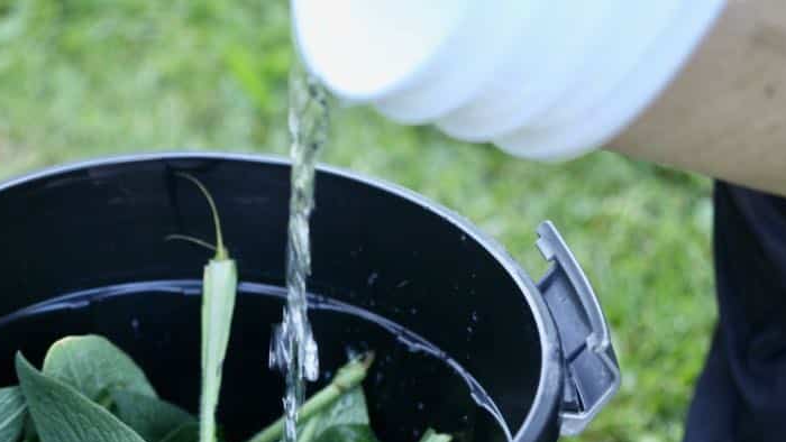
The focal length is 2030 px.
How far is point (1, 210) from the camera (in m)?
1.049
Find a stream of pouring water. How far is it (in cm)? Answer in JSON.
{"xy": [296, 277], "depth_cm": 106.9}
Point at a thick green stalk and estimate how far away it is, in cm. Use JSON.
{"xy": [212, 343], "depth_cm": 107.7}
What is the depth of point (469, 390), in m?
1.056
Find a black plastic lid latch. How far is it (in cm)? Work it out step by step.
Pixel: (578, 333)
Endpoints: (548, 221), (594, 416)
Size in pixels = sqrt((594 - 548)^2 + (416 - 221)^2) = 200 px
True size: about 9.8 cm
Distance = focal length * true size / size in pixels = 2030 * 9.8 / 200 = 99.5 cm
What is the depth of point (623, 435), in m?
1.467
